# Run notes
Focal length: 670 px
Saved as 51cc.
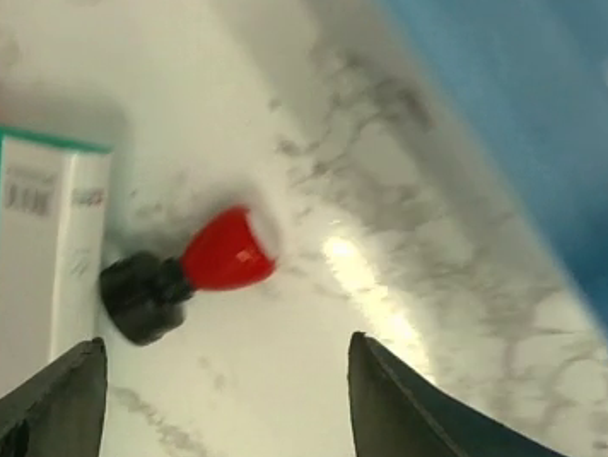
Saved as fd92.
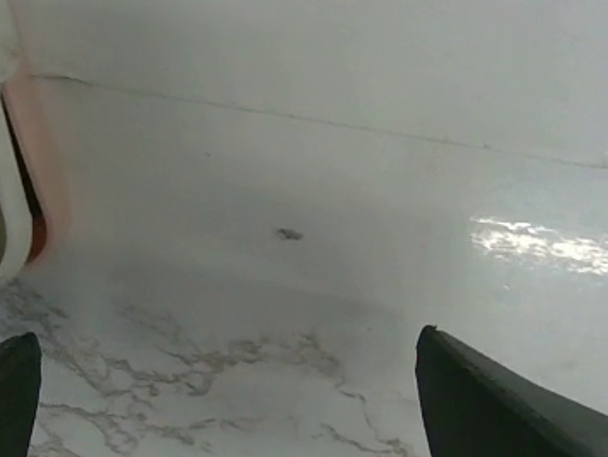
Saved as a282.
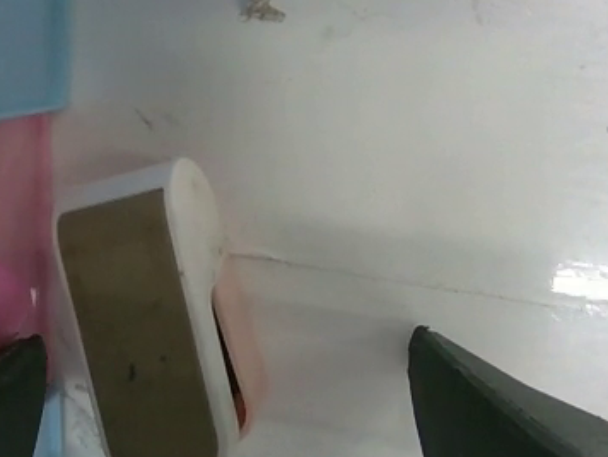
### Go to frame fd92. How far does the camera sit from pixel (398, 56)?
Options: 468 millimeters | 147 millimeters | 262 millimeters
147 millimeters

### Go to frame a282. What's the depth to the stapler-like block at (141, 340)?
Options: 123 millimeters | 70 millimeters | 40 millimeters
123 millimeters

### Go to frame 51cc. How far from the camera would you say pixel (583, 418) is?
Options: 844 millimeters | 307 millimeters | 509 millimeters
307 millimeters

